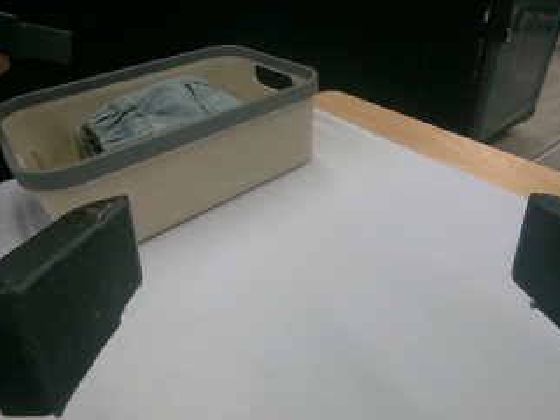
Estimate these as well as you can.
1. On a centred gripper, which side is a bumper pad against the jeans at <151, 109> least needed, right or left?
Right.
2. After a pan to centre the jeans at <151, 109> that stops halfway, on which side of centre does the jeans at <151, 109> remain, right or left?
Left.
